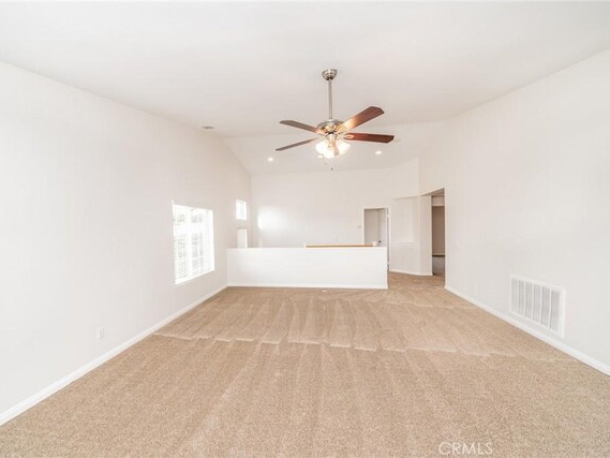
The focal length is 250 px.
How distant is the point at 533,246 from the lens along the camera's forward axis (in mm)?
3169

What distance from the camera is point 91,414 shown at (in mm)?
2046

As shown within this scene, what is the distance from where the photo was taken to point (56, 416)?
6.73 ft

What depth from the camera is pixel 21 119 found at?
2.16 meters

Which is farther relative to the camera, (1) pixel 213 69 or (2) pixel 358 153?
(2) pixel 358 153

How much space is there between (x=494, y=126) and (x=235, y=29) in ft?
12.4

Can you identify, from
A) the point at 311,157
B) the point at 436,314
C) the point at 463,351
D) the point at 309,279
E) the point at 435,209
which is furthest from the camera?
the point at 435,209

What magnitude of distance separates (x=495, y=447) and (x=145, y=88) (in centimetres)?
441

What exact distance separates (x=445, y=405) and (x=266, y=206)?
272 inches

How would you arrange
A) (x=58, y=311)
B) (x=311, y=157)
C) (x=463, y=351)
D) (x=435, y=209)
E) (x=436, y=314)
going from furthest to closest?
(x=435, y=209), (x=311, y=157), (x=436, y=314), (x=463, y=351), (x=58, y=311)

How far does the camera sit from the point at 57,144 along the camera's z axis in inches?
94.7

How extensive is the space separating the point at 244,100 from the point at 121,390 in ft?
11.2

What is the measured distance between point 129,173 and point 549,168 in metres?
5.05

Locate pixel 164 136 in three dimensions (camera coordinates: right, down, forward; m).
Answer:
(-2.10, -1.39, 3.82)

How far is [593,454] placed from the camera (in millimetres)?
1609

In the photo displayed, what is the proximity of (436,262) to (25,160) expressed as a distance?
32.1 ft

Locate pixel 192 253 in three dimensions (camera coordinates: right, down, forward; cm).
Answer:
(-211, 46, 477)

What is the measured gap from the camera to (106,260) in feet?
9.49

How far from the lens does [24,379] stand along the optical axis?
215 centimetres

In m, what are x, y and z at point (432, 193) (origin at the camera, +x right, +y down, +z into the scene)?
(3.21, -0.89, 6.34)

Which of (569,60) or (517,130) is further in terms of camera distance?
(517,130)

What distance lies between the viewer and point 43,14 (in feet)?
5.53

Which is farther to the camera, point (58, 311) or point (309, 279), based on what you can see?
point (309, 279)
